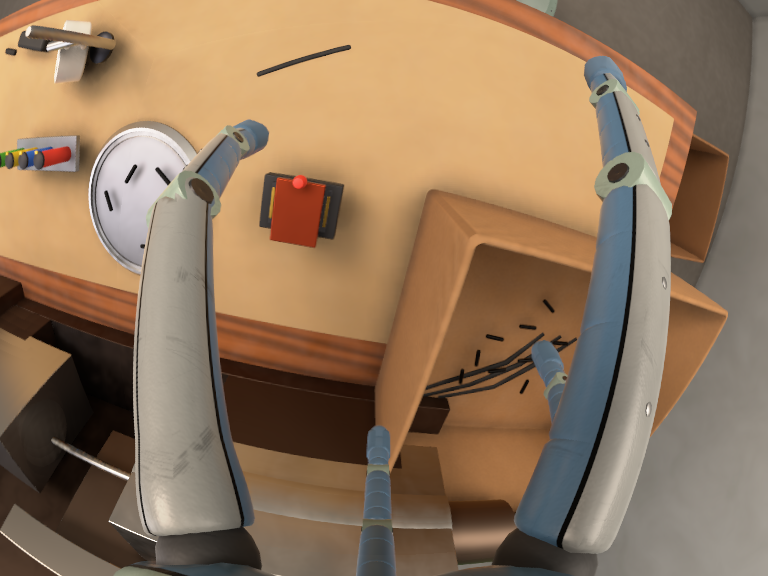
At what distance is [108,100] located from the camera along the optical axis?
0.352 m

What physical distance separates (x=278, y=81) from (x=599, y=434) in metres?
0.476

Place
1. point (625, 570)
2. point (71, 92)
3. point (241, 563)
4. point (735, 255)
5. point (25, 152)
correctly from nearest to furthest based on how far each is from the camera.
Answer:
point (241, 563), point (25, 152), point (71, 92), point (735, 255), point (625, 570)

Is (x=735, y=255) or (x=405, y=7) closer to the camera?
(x=405, y=7)

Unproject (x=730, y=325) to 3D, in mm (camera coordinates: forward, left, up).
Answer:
(1091, -1784, -193)

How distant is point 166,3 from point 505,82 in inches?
20.01

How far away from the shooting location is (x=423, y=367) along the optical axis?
31.6 cm

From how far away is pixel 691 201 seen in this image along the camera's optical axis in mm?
967

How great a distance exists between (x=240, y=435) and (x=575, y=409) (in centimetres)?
49.8

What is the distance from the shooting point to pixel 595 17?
2.751ft

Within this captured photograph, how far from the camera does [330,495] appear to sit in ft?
1.245

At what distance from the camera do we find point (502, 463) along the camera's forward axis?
22.26 inches

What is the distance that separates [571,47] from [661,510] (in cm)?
223.2

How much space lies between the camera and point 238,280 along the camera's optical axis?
1.629 ft

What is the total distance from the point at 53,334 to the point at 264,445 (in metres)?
0.573

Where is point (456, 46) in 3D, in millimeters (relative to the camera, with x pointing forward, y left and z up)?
(361, -95, 316)

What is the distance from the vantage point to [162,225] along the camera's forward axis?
5.6 cm

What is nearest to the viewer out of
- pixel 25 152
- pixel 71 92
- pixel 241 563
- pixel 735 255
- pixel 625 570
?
pixel 241 563

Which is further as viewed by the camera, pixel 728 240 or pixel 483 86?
pixel 728 240

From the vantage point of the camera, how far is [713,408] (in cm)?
108.8

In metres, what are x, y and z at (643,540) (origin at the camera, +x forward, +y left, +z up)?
(1.188, -1.535, -1.494)

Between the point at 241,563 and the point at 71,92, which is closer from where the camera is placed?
the point at 241,563

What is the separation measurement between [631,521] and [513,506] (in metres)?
1.891
